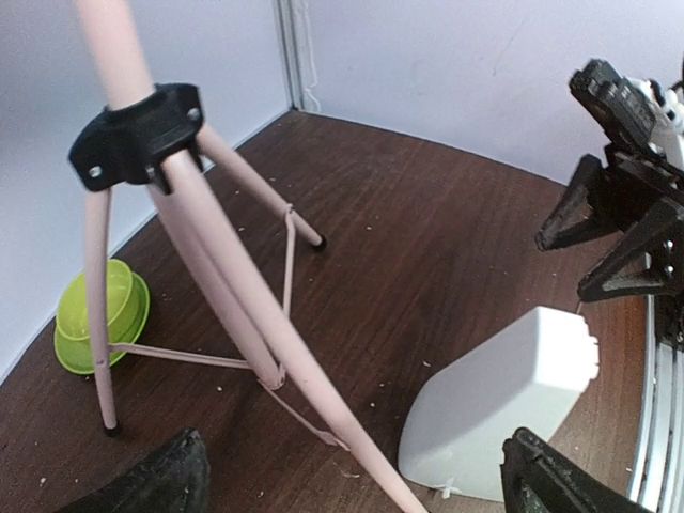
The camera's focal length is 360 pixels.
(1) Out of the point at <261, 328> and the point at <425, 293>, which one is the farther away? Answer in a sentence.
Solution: I think the point at <425, 293>.
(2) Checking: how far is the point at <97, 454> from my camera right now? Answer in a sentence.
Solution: It's roughly 0.277 meters from the lens.
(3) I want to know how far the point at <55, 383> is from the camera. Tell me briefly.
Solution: Roughly 0.326 meters.
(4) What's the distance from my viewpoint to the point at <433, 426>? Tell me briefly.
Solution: 0.226 meters, roughly.
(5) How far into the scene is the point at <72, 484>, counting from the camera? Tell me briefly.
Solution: Somewhere near 0.251 meters.
